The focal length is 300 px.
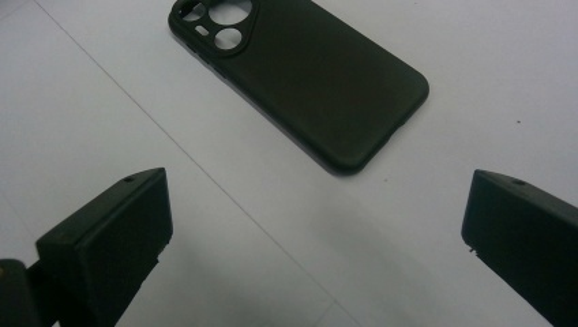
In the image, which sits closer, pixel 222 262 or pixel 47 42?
pixel 222 262

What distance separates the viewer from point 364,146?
158mm

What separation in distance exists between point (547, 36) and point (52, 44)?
1.078 ft

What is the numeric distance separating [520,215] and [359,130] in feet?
0.31

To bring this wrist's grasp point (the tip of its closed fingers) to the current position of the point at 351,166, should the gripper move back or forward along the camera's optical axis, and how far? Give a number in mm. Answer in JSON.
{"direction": "forward", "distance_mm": 44}

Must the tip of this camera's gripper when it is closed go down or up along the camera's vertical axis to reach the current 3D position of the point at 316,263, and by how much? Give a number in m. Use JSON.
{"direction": "down", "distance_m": 0.042}

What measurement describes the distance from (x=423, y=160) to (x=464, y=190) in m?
0.03

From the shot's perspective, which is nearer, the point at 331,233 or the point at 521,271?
the point at 521,271

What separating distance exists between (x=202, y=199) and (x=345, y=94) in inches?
3.93

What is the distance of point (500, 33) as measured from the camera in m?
0.19

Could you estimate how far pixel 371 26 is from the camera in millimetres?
195

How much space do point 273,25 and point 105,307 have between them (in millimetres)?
176

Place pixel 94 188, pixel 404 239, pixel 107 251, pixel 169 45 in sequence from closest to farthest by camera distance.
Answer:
pixel 107 251 → pixel 404 239 → pixel 94 188 → pixel 169 45

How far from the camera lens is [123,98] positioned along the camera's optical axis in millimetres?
189

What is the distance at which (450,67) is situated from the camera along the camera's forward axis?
0.591 feet

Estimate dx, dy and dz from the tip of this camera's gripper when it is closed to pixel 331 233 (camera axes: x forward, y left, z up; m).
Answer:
(0.041, -0.014, -0.028)

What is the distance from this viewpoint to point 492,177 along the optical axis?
0.08 m

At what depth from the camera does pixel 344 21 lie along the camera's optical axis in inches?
7.78

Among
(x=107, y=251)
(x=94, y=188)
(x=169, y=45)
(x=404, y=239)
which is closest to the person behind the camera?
(x=107, y=251)

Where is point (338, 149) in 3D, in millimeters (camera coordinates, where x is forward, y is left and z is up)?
(158, -27, 8)

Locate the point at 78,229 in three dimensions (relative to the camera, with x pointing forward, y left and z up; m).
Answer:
(0.060, 0.043, -0.013)

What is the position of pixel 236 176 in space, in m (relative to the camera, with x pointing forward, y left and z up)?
(0.167, 0.029, -0.007)

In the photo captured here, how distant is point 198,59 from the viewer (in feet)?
0.64

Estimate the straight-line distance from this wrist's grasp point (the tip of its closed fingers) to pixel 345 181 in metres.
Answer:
0.05

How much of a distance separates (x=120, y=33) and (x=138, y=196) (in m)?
0.18

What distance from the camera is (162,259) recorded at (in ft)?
0.51
